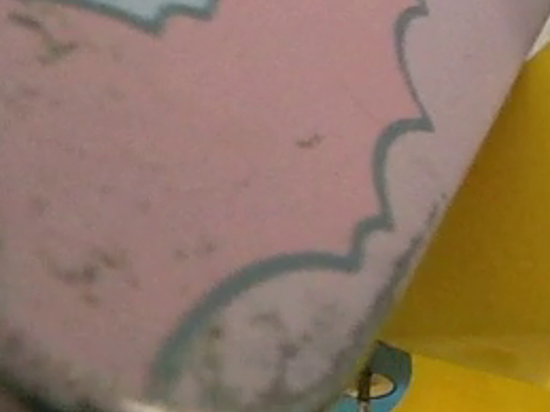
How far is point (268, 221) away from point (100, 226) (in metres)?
0.010

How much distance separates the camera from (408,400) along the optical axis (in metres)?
0.138

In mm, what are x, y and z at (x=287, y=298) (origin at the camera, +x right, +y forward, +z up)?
(1, 46, -5)

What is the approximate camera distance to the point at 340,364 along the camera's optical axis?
0.048m

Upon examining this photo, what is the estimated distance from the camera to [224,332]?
0.142ft

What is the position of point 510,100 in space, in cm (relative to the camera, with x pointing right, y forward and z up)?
(2.3, 7.8, 1.0)

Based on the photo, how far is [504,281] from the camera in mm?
74

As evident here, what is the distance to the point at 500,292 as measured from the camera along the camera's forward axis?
0.243ft

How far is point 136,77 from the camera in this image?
4.5cm

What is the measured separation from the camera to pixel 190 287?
43mm

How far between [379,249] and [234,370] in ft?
0.046

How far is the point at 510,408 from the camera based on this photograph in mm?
136

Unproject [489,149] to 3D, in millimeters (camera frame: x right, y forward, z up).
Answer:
(21, 79, 5)

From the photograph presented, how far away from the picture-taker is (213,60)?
5.0cm

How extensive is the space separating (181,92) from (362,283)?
0.015 meters
